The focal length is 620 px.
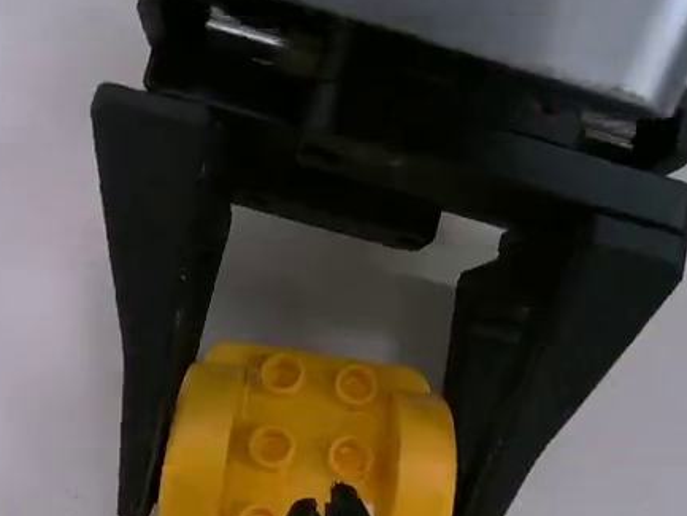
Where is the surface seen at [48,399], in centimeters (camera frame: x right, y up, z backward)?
(-6.8, -3.3, -13.8)

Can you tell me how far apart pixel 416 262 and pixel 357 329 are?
1.14 inches

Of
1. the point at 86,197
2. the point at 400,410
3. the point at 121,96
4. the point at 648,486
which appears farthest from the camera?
the point at 86,197

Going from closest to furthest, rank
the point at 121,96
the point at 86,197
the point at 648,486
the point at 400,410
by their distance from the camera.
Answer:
the point at 121,96 → the point at 400,410 → the point at 648,486 → the point at 86,197

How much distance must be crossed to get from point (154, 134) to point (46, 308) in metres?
0.076

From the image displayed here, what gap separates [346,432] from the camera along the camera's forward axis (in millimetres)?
117

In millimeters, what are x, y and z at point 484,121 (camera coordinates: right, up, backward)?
(23, 22, -102)

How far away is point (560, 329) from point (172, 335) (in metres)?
0.068

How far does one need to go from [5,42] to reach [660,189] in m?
0.199

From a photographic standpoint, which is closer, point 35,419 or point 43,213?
point 35,419

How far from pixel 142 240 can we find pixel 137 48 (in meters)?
0.132

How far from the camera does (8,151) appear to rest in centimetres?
17.7

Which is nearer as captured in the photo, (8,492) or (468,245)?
(8,492)

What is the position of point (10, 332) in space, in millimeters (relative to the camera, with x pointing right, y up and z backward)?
(-81, -18, -146)

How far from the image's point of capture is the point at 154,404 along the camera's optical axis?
11.1 cm

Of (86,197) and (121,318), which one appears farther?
(86,197)

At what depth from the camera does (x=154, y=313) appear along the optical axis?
4.19 inches

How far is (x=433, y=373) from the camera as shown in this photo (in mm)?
160

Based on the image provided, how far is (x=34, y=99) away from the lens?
0.624 ft

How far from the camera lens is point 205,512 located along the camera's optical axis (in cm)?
10.1

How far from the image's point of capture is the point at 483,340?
138 mm

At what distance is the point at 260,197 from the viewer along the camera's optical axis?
0.438 ft

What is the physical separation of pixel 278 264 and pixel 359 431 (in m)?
0.065
